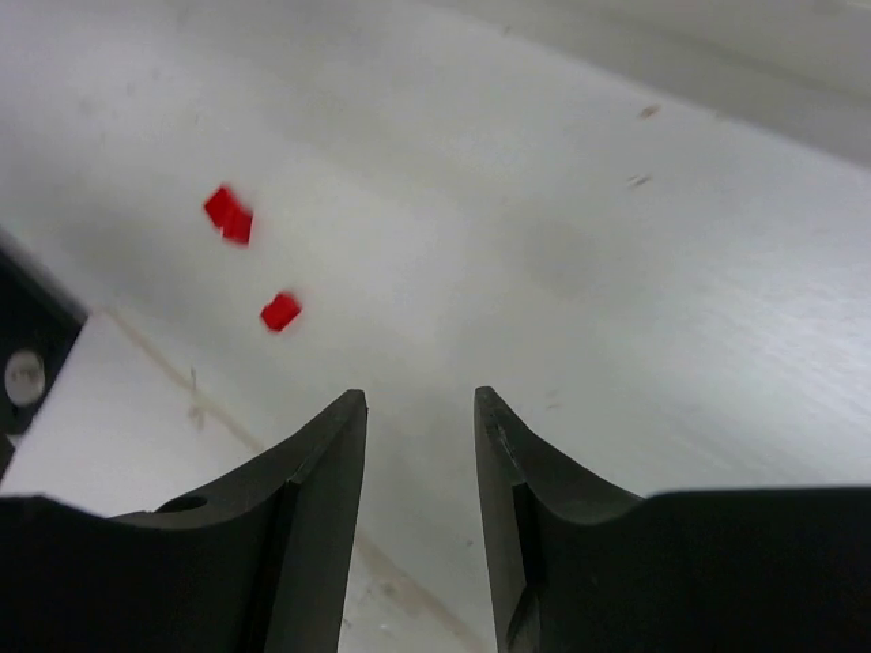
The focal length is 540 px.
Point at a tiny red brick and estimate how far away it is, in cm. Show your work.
Position in the image: (286, 306)
Opposite edges: (267, 324), (294, 296)
Apparent size = sqrt((294 - 267)**2 + (324 - 296)**2) = 39 px
Actual size ~ 1.8 cm
Distance = focal length * actual size / apparent size = 540 * 1.8 / 39 = 24.9 cm
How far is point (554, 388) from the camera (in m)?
0.198
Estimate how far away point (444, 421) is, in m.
0.211
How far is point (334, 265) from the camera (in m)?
0.236
